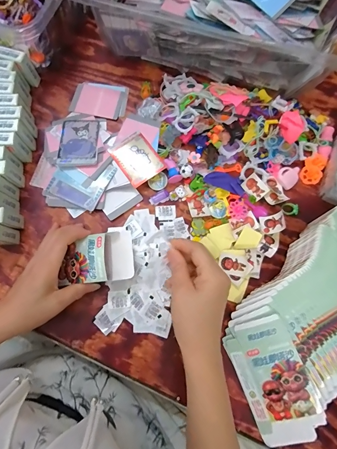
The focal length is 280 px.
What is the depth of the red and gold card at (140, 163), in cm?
45.0
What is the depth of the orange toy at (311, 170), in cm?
46.3
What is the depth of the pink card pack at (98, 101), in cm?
50.2
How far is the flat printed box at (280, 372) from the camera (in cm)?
35.5
